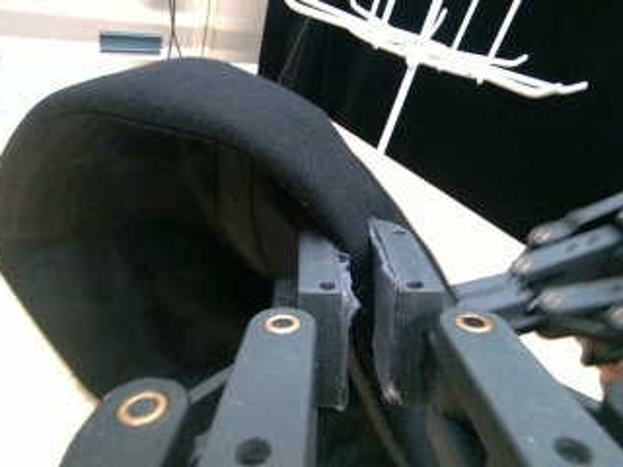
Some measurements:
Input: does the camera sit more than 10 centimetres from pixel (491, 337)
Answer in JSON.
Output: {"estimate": false}
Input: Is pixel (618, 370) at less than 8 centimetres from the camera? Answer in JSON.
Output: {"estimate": false}
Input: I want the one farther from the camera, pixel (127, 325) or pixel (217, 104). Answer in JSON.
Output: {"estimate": "pixel (127, 325)"}
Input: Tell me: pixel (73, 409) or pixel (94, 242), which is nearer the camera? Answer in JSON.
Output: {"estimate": "pixel (94, 242)"}
